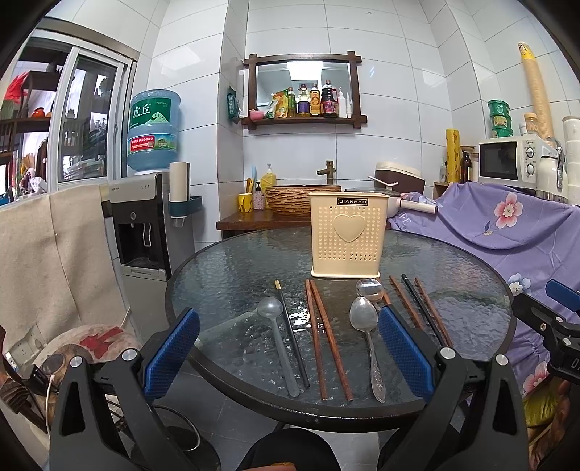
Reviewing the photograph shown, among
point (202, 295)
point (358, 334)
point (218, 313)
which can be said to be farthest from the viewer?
point (202, 295)

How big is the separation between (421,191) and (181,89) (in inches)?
56.89

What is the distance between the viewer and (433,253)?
52.4cm

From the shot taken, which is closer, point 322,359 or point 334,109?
point 322,359

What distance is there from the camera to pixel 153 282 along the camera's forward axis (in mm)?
870

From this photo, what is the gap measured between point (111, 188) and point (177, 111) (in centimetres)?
48.4

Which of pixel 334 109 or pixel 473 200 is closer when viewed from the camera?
pixel 473 200

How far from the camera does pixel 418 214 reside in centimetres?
87.4

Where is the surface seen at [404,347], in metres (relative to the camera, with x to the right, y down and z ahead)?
(0.049, 0.044, 0.078)

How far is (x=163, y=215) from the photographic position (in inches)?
32.00

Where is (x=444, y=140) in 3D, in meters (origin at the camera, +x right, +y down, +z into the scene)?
(1.091, -0.728, 1.155)

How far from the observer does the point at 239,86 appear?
112.6cm

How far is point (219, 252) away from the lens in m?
0.571

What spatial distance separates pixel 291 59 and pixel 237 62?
350 millimetres

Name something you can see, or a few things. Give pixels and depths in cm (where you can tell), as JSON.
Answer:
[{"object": "long metal spoon", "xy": [368, 344], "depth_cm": 23.2}, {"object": "wooden-handled spoon", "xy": [369, 290], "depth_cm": 32.4}, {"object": "round glass-topped bench", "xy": [225, 275]}, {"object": "single black chopstick", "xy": [291, 333], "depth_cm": 26.2}, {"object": "purple flowered cloth", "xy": [508, 225]}, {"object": "cream perforated utensil holder", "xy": [347, 236], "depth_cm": 38.3}]

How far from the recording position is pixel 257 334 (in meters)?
0.260

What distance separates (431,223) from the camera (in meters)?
0.824

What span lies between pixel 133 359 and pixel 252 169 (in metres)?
1.371
